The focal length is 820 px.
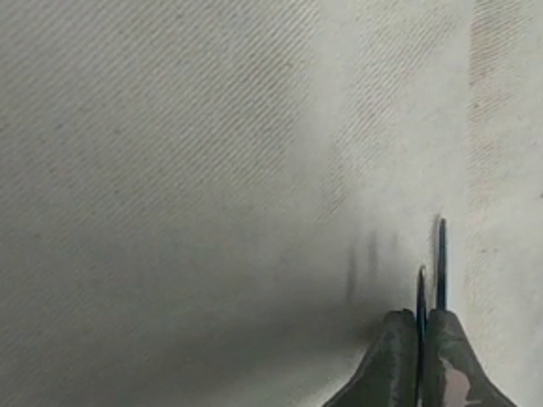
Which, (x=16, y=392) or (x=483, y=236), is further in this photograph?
(x=483, y=236)

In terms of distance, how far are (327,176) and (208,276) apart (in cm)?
2.3

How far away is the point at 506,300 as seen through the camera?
0.173 metres

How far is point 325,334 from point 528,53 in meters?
0.063

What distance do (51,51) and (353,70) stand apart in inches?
1.74

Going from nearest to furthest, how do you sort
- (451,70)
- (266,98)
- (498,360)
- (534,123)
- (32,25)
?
(32,25), (266,98), (451,70), (534,123), (498,360)

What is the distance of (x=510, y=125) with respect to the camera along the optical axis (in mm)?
149

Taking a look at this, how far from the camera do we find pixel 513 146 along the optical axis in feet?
0.500

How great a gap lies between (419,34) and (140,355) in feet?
0.204

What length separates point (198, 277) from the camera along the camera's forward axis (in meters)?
0.115

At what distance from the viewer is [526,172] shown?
0.523 ft

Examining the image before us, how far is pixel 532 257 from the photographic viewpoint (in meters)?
0.174

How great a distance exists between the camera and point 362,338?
14.4 centimetres

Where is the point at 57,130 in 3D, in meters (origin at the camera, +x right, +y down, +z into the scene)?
(-0.023, -0.008, 0.095)

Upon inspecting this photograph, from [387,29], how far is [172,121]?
3.7 cm

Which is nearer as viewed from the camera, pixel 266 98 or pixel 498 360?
pixel 266 98

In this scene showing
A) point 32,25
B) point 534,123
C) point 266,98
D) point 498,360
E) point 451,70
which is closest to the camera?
point 32,25

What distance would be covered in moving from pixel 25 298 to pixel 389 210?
60 mm

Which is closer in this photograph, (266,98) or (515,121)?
(266,98)

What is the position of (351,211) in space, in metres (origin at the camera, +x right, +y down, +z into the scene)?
(0.013, 0.001, 0.130)

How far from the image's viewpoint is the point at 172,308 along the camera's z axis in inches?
4.51

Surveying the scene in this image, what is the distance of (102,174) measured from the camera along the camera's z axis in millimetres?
101

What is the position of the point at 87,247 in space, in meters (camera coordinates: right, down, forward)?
(-0.021, 0.005, 0.103)
